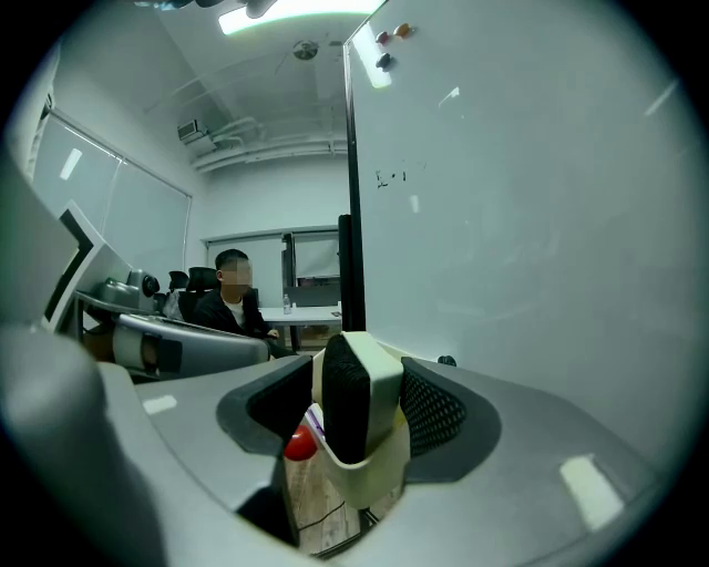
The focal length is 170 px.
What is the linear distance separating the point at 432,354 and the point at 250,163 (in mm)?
3002

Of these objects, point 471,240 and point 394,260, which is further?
point 394,260

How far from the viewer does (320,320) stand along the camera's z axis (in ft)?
4.81

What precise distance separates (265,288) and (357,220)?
2.28 meters

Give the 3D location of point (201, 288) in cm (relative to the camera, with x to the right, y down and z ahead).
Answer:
(-111.6, 5.9, 96.3)

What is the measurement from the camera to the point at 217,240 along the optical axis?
204.5 cm

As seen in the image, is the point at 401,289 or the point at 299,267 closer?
the point at 401,289

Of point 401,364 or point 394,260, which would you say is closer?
point 401,364

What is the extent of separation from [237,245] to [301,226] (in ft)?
3.28

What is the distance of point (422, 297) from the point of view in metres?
0.14

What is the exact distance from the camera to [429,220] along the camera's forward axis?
130 mm

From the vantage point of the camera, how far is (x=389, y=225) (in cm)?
17.0

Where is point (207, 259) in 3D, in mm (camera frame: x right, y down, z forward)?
(-2238, -315, 2057)

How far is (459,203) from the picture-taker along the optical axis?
0.11m

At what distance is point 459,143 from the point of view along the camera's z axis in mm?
97

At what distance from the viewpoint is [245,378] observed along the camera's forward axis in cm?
6.3

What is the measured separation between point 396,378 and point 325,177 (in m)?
2.44

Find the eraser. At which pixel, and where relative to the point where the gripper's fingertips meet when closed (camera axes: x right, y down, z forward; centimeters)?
[373, 381], offset (1.7, 0.3, -2.2)
